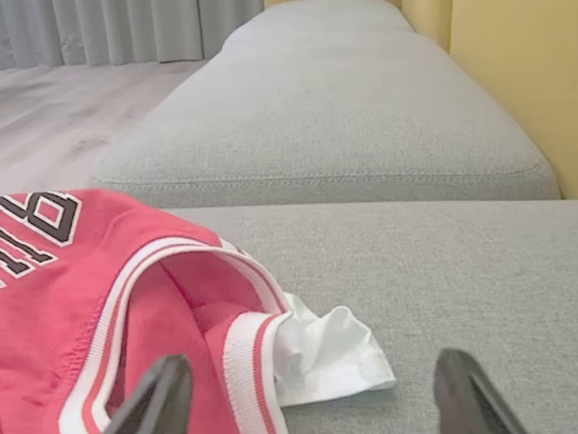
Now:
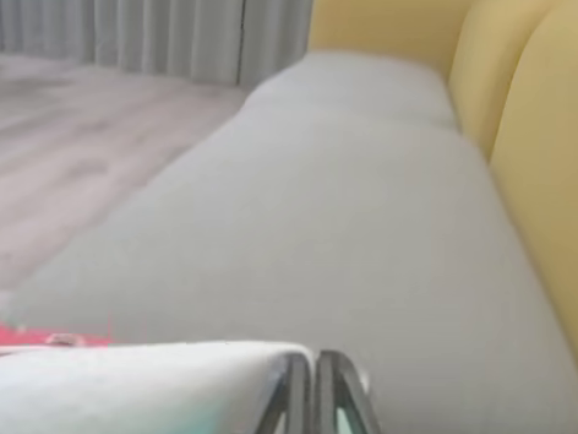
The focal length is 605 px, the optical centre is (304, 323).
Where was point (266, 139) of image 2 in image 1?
[251, 55]
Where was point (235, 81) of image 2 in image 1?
[200, 56]
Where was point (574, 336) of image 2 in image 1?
[530, 129]
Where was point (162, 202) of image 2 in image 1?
[183, 98]
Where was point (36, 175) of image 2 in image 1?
[45, 156]
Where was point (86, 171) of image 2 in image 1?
[88, 145]
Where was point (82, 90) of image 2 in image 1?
[61, 87]
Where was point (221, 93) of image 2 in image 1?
[190, 68]
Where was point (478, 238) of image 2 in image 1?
[443, 80]
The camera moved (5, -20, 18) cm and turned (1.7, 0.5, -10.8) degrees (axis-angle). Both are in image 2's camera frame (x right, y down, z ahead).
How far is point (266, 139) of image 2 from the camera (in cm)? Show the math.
In image 1: (251, 55)
Lens distortion: small
With the camera's turn undone = (251, 55) rotated by (-1.7, -0.5, 10.8) degrees = (295, 70)
Disparity in y = 70 - 139 = -69 px
Pixels from centre = 70 - 323 = -253 px
Depth = (focal length * move down - pixels from centre * move ahead) / disparity = (605 * (-20) - (-253) * 18) / (-69) = (-12100 - (-4554)) / (-69) = -7546 / (-69) = 109.4 cm
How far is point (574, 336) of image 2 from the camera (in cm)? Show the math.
In image 1: (530, 129)
Lens distortion: small
With the camera's turn undone = (530, 129) rotated by (-1.7, -0.5, 10.8) degrees = (553, 194)
Disparity in y = 194 - 336 = -142 px
Pixels from centre = 194 - 323 = -129 px
Depth = (focal length * move down - pixels from centre * move ahead) / disparity = (605 * (-20) - (-129) * 18) / (-142) = (-12100 - (-2322)) / (-142) = -9778 / (-142) = 68.9 cm
